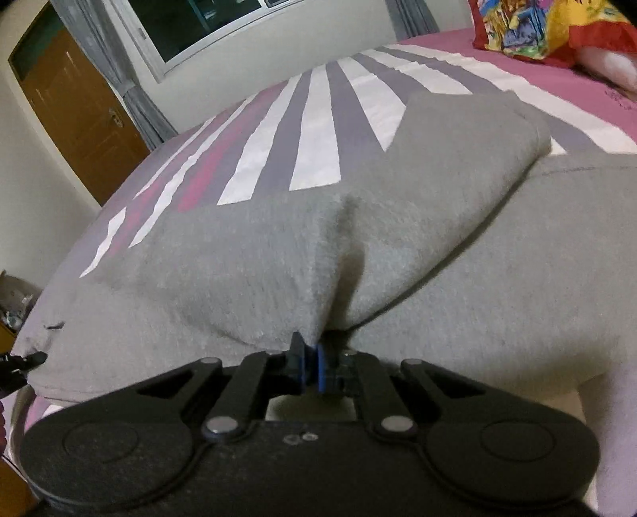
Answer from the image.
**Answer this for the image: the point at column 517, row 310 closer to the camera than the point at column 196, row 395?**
no

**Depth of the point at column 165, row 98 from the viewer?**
1.62 metres

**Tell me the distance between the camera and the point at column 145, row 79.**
1.49 metres

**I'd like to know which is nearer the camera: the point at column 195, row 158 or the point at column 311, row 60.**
the point at column 195, row 158

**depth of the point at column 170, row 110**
1.68 metres

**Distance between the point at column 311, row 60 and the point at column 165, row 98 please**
1.02 metres

